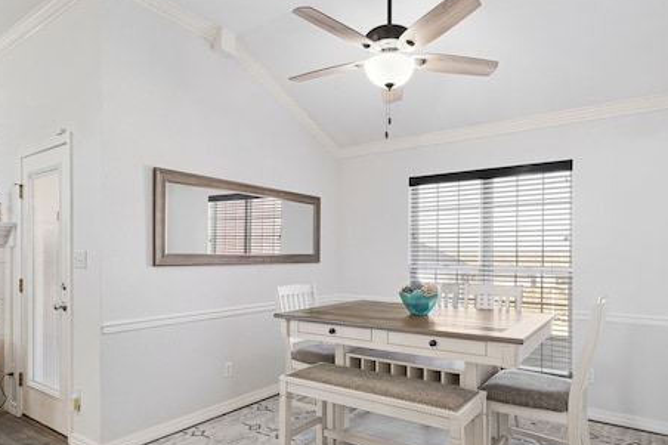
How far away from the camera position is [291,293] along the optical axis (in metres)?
3.38

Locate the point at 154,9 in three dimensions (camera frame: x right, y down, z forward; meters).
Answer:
(-1.20, -1.43, 3.21)

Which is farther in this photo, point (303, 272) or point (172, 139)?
point (303, 272)

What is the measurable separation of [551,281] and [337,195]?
2367 mm

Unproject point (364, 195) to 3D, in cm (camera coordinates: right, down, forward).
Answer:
(34, -27, 468)

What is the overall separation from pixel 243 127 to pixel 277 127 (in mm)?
410

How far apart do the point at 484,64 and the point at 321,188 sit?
2.55 metres

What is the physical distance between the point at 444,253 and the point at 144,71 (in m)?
2.83

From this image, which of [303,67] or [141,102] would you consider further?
[303,67]

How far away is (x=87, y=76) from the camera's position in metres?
2.99

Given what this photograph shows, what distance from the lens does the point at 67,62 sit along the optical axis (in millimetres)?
3174

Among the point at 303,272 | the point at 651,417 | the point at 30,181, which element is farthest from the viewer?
the point at 303,272

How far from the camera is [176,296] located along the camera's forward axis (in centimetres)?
322

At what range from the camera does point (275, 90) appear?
13.5ft

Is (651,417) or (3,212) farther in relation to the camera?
(3,212)

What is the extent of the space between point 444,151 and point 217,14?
7.16 feet

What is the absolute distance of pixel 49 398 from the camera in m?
3.24

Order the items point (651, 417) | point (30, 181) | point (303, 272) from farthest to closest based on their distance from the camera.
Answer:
point (303, 272)
point (30, 181)
point (651, 417)

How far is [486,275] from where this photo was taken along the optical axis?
3.82 meters

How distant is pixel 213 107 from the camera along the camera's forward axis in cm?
360

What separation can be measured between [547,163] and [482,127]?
2.14ft

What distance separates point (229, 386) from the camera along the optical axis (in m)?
3.51

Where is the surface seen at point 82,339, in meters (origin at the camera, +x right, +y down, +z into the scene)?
(-1.61, 0.76, 2.92)
